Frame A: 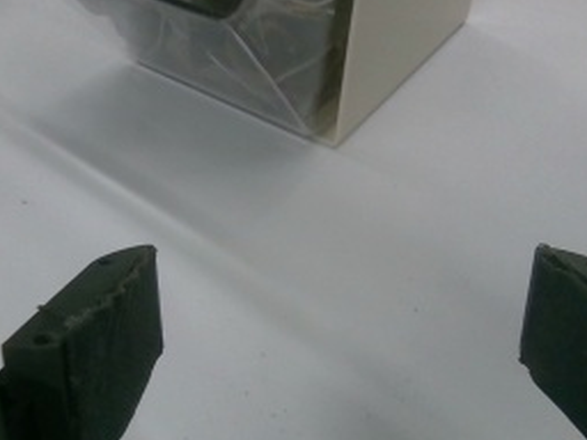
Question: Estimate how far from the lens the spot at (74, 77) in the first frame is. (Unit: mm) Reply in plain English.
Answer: Looking through the camera, the spot at (74, 77) in the first frame is about 263 mm away.

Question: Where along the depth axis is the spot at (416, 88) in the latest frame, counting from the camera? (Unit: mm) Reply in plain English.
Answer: The spot at (416, 88) in the latest frame appears at a camera distance of 238 mm.

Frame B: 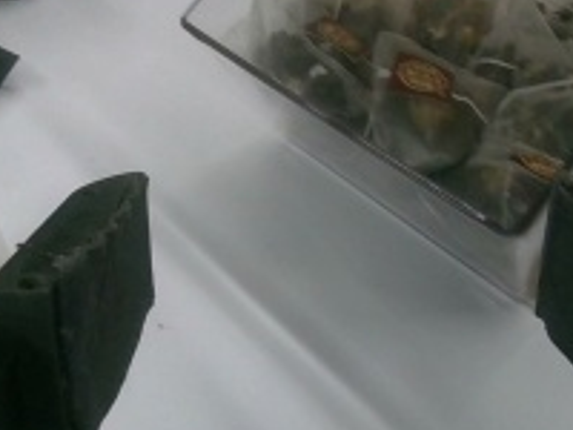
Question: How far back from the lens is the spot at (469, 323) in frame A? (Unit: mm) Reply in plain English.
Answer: The spot at (469, 323) in frame A has a depth from the camera of 158 mm.

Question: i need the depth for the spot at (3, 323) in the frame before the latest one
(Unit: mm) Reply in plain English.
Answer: From the lens, the spot at (3, 323) in the frame before the latest one is about 168 mm away.

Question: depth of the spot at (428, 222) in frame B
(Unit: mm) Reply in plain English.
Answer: From where the picture was taken, the spot at (428, 222) in frame B is about 210 mm away.

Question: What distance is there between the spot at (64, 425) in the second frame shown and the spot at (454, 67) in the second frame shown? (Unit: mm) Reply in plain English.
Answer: The Euclidean distance from the spot at (64, 425) in the second frame shown to the spot at (454, 67) in the second frame shown measures 167 mm.

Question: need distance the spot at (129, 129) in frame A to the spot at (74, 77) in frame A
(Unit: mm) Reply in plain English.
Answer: Taking depth into account, the spot at (129, 129) in frame A and the spot at (74, 77) in frame A are 60 mm apart.

